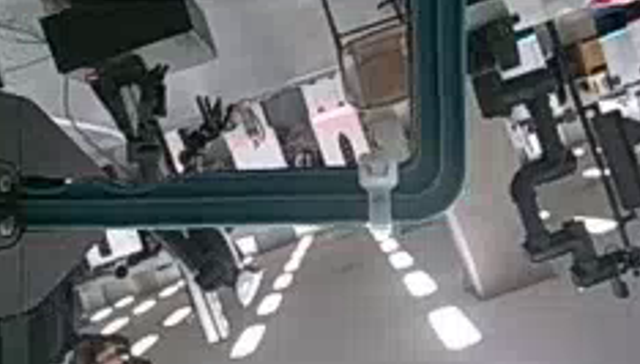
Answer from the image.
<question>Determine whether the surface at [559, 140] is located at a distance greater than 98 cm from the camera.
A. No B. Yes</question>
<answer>B</answer>
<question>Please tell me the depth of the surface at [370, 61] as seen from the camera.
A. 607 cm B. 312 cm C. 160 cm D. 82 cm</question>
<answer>B</answer>
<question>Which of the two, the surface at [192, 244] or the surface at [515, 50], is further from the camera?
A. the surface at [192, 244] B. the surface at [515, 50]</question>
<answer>A</answer>
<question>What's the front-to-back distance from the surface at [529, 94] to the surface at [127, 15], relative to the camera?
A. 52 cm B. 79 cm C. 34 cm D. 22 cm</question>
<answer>B</answer>
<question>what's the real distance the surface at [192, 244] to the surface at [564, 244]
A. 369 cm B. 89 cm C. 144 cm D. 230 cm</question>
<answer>C</answer>
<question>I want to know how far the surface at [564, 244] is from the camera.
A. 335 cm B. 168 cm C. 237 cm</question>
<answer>B</answer>
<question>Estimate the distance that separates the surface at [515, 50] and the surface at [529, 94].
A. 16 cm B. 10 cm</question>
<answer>A</answer>
